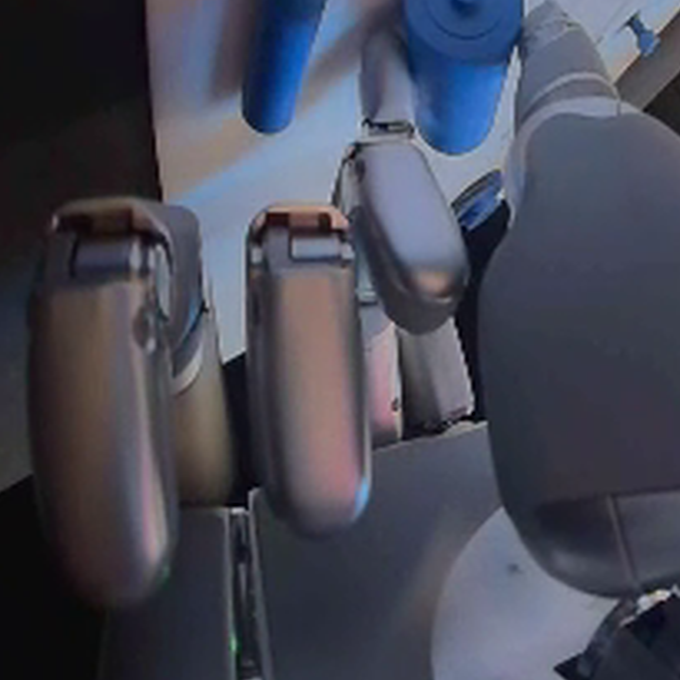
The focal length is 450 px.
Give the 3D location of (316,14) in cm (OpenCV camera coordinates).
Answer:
(-0.7, -5.1, 8.0)

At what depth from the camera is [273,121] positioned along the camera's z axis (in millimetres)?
105

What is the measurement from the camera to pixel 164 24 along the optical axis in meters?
0.08

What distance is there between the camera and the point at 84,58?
0.275 feet

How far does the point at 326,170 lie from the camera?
18.2cm

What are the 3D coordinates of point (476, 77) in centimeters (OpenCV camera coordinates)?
(3.5, -5.5, 10.5)

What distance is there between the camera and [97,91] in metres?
0.09

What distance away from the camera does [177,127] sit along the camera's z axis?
0.376ft

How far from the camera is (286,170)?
0.17 meters

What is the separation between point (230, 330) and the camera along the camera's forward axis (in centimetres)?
28.7

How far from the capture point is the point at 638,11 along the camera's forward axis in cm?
18.6

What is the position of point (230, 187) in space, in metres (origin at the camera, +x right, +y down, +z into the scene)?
(-0.040, -0.041, 0.156)
